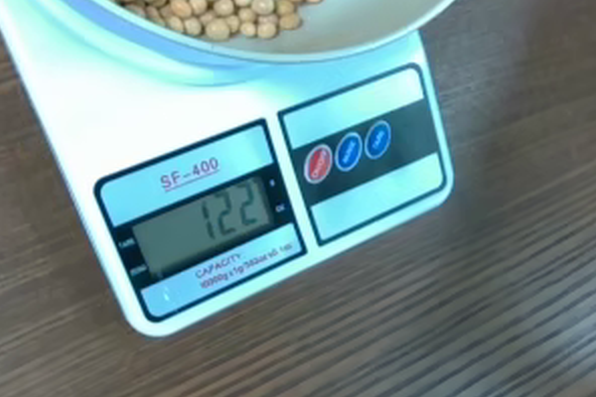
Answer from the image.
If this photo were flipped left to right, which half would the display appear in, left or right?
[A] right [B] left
[A] right
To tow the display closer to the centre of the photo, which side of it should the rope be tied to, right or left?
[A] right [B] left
[A] right
